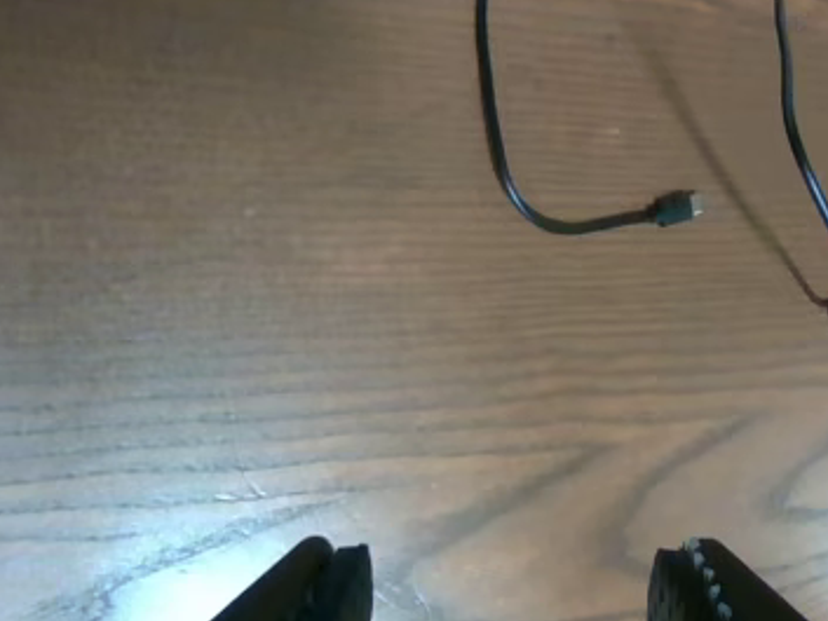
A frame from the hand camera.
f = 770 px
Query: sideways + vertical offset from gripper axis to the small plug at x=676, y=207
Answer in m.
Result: right by 0.069 m, down by 0.029 m
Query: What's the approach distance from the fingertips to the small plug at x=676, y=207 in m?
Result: 0.235 m
